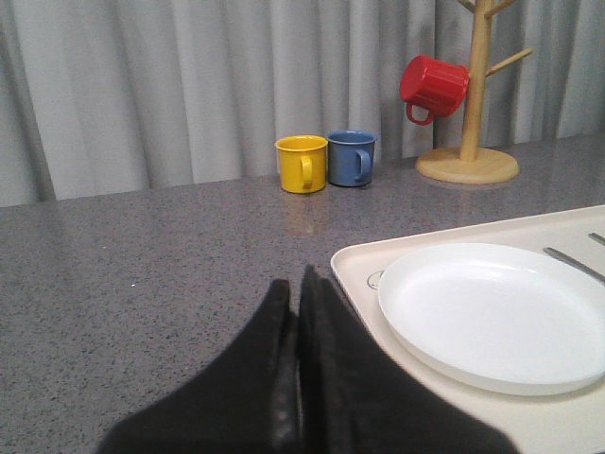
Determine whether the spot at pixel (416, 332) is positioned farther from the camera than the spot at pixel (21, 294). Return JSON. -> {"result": false}
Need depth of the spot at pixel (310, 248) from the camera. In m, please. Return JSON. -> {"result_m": 0.522}
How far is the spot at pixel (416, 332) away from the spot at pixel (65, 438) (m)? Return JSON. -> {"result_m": 0.259}
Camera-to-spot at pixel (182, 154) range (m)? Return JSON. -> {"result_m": 0.724}
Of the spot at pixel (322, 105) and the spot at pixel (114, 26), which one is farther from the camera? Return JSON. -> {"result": "spot at pixel (322, 105)"}
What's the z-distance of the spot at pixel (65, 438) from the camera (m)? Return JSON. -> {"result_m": 0.298}
